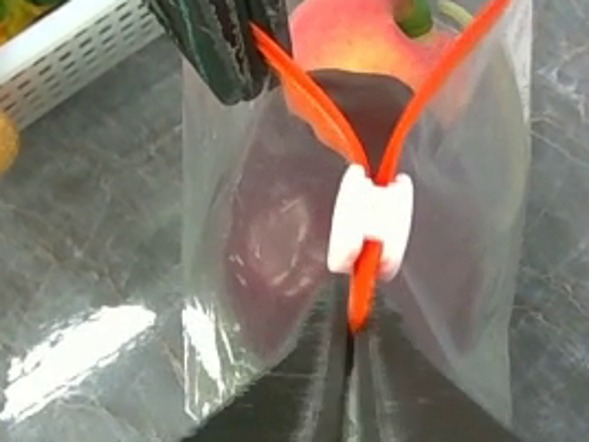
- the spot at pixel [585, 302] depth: 392 millimetres
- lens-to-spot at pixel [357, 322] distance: 127 millimetres
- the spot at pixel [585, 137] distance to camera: 419 millimetres
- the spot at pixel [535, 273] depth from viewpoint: 398 millimetres
